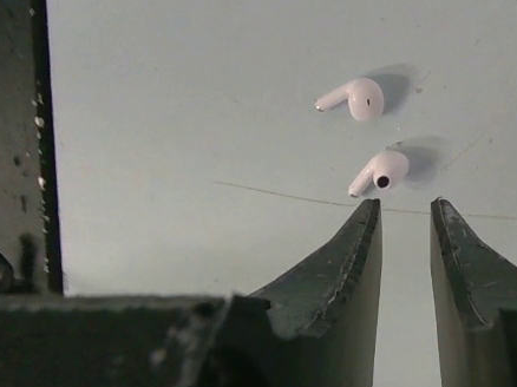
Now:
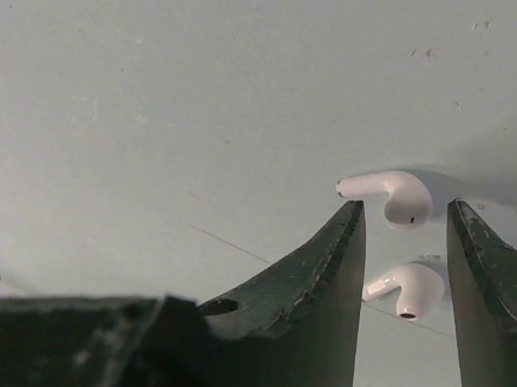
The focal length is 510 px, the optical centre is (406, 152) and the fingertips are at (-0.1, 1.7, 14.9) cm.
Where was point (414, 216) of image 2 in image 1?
[370, 101]
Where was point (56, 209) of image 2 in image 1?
[112, 203]
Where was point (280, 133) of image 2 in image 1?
[271, 80]
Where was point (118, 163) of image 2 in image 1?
[158, 146]
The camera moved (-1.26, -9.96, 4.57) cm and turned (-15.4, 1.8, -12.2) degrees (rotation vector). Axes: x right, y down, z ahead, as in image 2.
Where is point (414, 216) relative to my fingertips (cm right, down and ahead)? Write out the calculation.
In image 1: (370, 101)
Lens distortion: small
With the camera's turn undone = (370, 101) rotated by (15.4, -1.8, 12.2) degrees = (379, -53)
Parallax in y = -53 - 216 = -269 px
Pixels from centre = -53 - 152 = -205 px
Depth = (focal length * move down - pixels from centre * move ahead) / parallax = (510 * (-9.96) - (-205) * 4.57) / (-269) = (-5079.6 - (-936.85)) / (-269) = -4142.75 / (-269) = 15.4 cm
Right of the camera = (x - centre x) * depth / focal length = (414 - 406) * 15.4 / 510 = 0.2 cm
Down from the camera = (y - centre y) * depth / focal length = (216 - 152) * 15.4 / 510 = 1.9 cm
Offset = (right, down, depth) - fingertips = (0.2, 1.9, 15.4) - (-0.1, 1.7, 14.9) = (0.3, 0.2, 0.5) cm
Between the fingers? yes
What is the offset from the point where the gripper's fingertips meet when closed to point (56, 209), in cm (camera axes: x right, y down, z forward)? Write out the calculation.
In image 1: (112, 203)
Lens distortion: small
With the camera's turn undone = (112, 203) rotated by (15.4, -1.8, 12.2) degrees = (93, -3)
Parallax in y = -3 - 209 = -212 px
Pixels from centre = -3 - 152 = -155 px
Depth = (focal length * move down - pixels from centre * move ahead) / parallax = (510 * (-9.96) - (-155) * 4.57) / (-212) = (-5079.6 - (-708.35)) / (-212) = -4371.25 / (-212) = 20.6 cm
Right of the camera ~ -14.4 cm
Down from the camera ~ 2.4 cm
Offset = (right, down, depth) - fingertips = (-14.4, 2.4, 20.6) - (-0.1, 1.7, 14.9) = (-14.3, 0.7, 5.7) cm
Between the fingers? no
